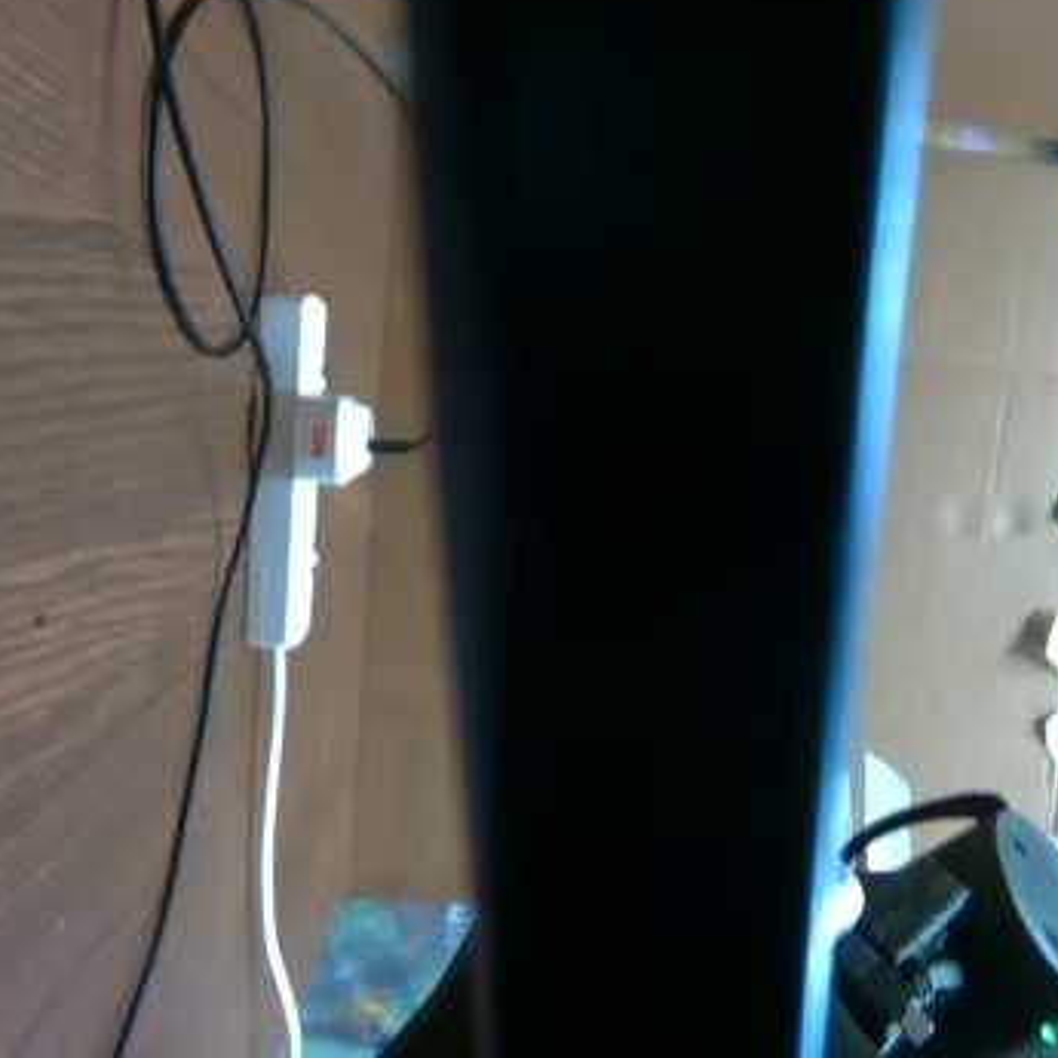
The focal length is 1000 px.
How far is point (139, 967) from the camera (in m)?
0.448
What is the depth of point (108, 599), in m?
0.388
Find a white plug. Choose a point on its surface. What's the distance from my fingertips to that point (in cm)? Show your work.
Where the fingertips would meet: pixel (645, 861), depth ≈ 9.5 cm
White plug: pixel (323, 424), depth ≈ 55.4 cm
Forward = object depth - fingertip depth = 55.4 - 9.5 = 45.9 cm
Right of the fingertips ≈ -18.4 cm
Down from the fingertips ≈ -8.0 cm
Straight-line distance = √(forward² + right² + down²) = √(45.9² + (-18.4)² + (-8.0)²) = 50.1 cm
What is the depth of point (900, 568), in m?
1.052
